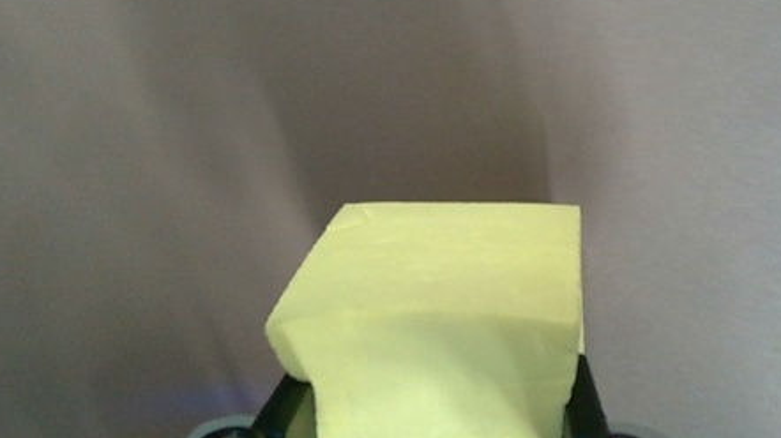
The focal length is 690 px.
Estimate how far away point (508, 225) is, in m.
0.17
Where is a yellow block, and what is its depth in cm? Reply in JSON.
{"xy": [428, 318], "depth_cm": 12.9}
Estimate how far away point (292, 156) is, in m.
0.22
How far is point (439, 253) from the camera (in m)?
0.15
